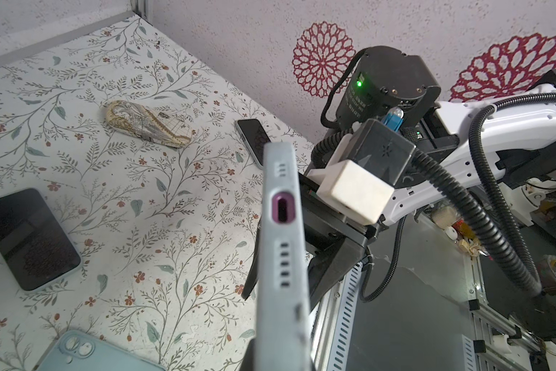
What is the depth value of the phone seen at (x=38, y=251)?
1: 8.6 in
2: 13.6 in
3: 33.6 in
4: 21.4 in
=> 2
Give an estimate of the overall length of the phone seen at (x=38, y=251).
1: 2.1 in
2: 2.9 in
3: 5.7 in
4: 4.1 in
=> 3
